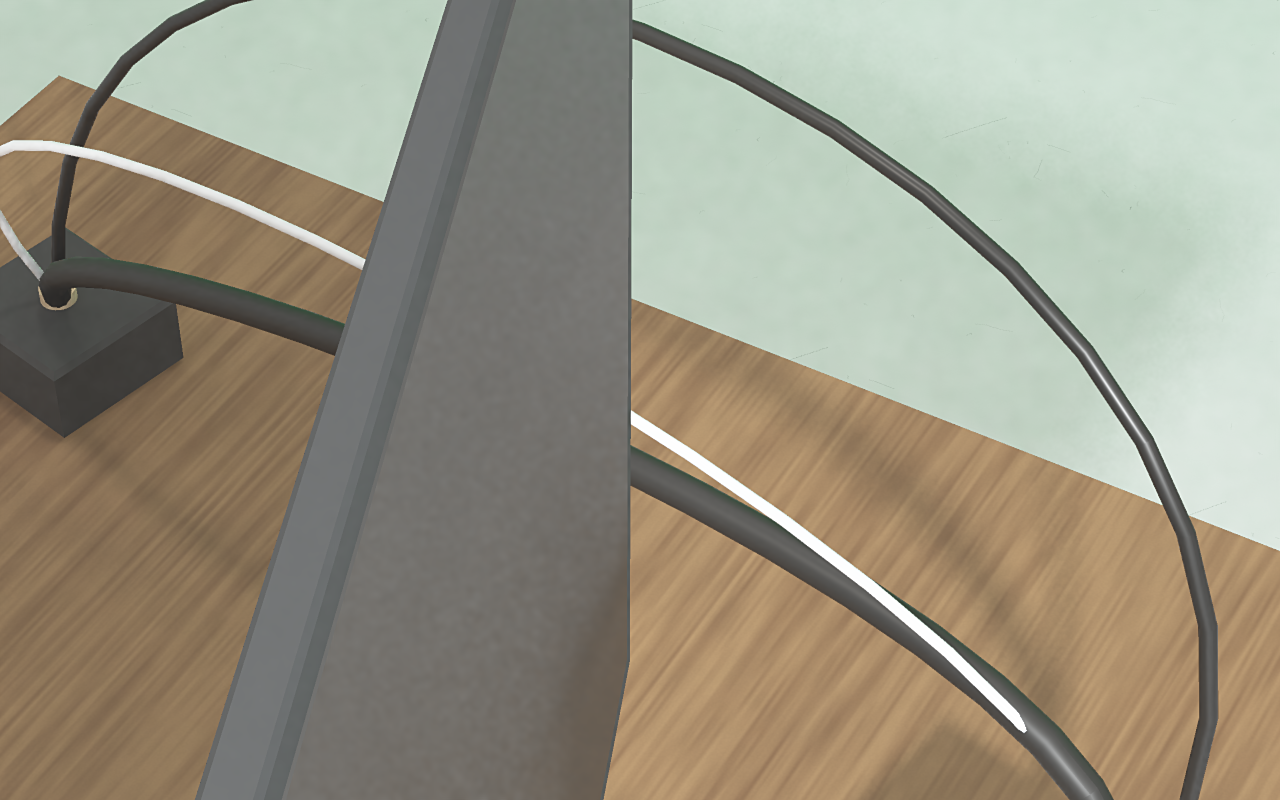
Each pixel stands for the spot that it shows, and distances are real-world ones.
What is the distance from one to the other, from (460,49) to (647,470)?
38.8 centimetres

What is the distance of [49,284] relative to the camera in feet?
3.31

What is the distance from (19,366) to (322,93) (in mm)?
1369

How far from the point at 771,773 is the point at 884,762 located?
1.42 inches

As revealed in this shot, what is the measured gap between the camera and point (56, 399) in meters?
1.02

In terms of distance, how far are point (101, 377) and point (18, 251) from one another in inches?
2.06

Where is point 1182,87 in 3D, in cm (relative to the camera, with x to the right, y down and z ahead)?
(43.7, -25.2, 238.5)

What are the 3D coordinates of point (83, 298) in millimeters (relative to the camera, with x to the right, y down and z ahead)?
(-196, -36, 1041)

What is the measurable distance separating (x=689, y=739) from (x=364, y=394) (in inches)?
21.94

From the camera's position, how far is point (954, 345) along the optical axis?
7.100ft

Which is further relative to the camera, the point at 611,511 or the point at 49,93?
the point at 49,93

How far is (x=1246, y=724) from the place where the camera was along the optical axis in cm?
94.4

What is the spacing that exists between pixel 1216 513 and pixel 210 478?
1159 millimetres

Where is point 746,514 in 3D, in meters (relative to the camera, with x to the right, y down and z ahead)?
(0.029, 0.032, 0.815)

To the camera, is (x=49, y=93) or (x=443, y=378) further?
(x=49, y=93)

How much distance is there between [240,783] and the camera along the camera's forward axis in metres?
0.35

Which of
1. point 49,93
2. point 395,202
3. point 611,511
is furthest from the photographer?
point 49,93

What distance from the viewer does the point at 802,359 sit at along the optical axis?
2.15 m

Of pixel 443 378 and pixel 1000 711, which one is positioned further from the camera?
pixel 1000 711

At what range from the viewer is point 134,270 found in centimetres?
95.6

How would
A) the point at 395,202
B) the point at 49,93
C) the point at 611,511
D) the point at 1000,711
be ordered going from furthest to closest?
the point at 49,93 → the point at 1000,711 → the point at 611,511 → the point at 395,202

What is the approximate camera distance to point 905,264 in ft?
7.31

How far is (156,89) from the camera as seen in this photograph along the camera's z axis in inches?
93.57
